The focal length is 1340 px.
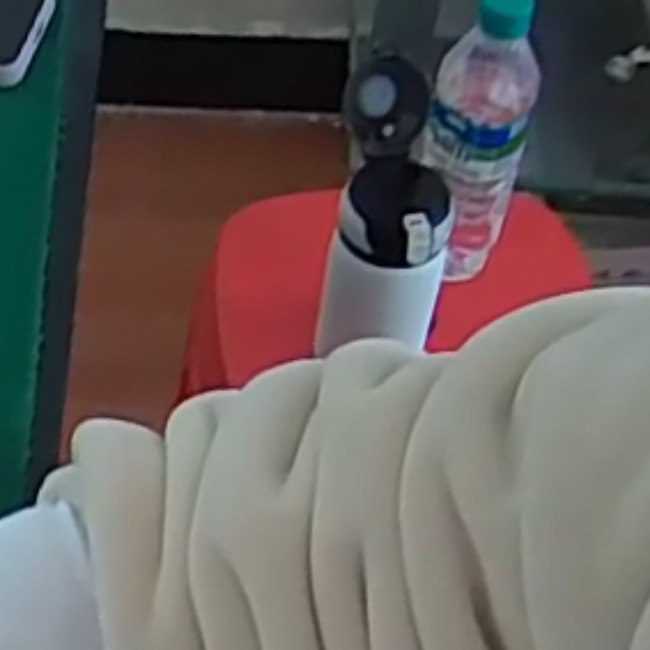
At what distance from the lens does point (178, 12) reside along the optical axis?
1.66 meters

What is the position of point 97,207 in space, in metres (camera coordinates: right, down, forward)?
(-0.281, -0.145, 1.654)

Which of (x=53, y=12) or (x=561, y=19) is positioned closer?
(x=53, y=12)

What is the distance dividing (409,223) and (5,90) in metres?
0.28

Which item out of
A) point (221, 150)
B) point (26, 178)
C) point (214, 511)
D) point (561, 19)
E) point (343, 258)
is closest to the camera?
point (214, 511)

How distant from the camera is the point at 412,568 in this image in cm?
33.3

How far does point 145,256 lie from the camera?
1.46 m

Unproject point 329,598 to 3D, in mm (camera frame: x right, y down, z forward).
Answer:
(1, 71, 344)

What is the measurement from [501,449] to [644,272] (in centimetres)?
112.6

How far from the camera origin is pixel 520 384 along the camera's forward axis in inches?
13.10

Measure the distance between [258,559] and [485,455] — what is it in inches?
2.64

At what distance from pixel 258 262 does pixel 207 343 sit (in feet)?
0.25

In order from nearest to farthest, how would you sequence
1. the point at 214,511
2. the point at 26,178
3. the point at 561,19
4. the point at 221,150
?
the point at 214,511 → the point at 26,178 → the point at 561,19 → the point at 221,150

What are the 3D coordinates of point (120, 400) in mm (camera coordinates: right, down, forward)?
(-220, 81, 1431)

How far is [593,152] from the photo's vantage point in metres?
1.17

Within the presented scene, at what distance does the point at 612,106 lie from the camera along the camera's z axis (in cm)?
120.8

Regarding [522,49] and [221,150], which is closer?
[522,49]

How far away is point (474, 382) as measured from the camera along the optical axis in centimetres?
34.1

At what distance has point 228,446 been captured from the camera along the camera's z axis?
0.39 m

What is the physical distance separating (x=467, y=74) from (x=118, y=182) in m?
0.86

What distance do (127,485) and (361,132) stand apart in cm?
47.2

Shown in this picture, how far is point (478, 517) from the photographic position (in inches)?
12.70

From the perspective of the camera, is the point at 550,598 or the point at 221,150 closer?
the point at 550,598
